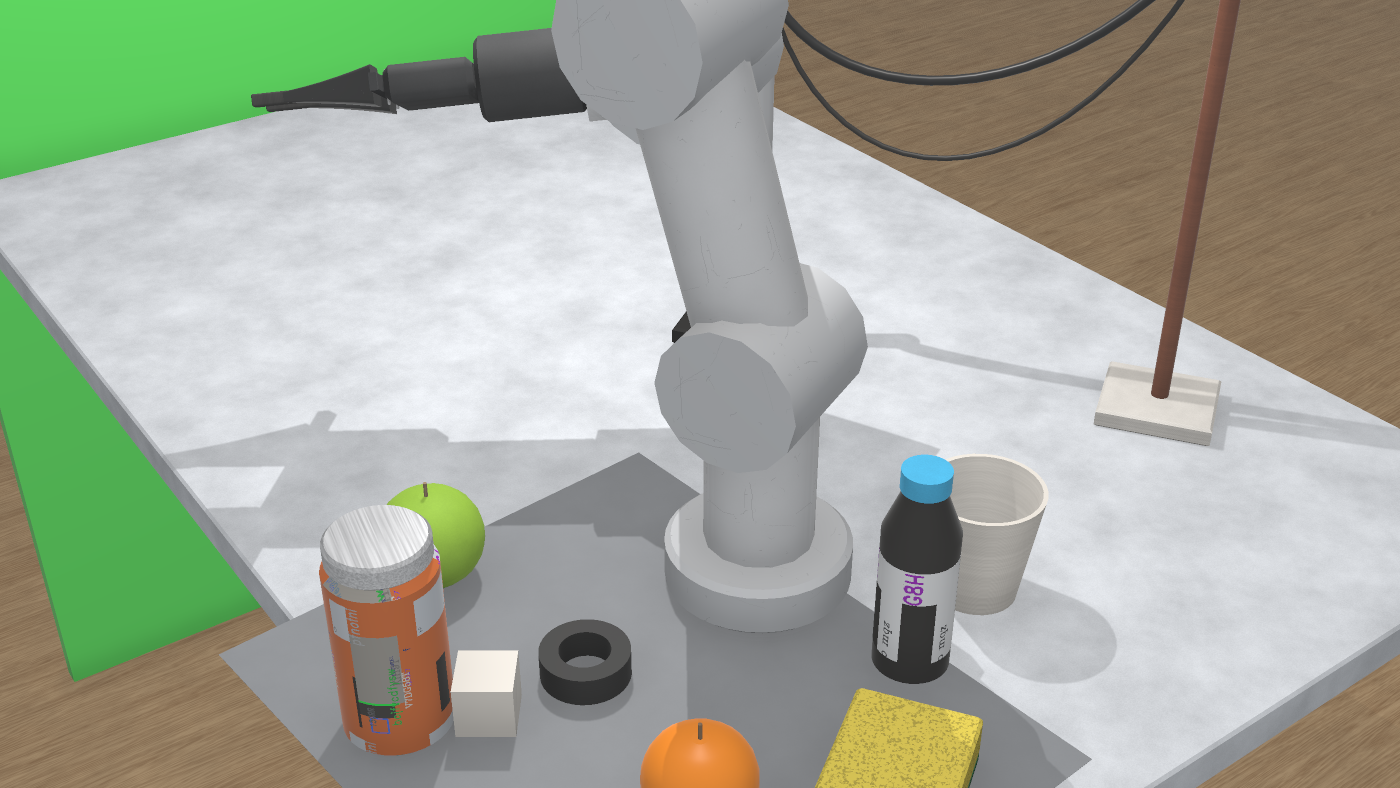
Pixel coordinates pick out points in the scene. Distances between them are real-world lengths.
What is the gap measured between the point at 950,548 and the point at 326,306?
0.654 metres

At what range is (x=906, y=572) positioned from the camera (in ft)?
3.128

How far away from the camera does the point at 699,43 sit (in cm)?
85.0

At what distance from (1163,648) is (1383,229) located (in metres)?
2.107

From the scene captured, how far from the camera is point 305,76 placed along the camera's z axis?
1739mm

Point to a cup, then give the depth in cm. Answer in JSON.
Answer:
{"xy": [994, 544], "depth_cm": 100.9}

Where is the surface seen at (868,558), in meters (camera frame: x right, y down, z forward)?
(0.112, 0.110, 1.100)

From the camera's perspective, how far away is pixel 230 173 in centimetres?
160.7

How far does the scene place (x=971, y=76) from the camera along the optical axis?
116.4cm

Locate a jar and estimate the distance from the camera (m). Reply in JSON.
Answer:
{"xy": [387, 629], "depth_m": 0.889}

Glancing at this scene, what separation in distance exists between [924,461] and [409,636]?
1.003 ft

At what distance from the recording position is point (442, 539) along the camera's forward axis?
103.4cm

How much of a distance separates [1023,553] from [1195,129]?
7.952 feet

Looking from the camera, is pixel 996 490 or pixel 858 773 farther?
pixel 996 490

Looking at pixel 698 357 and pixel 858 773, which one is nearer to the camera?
pixel 858 773

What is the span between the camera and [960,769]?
2.935 ft

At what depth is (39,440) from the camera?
1.742 m

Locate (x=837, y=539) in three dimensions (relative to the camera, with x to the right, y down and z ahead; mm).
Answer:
(88, 93, 1060)

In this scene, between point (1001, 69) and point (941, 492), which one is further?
point (1001, 69)
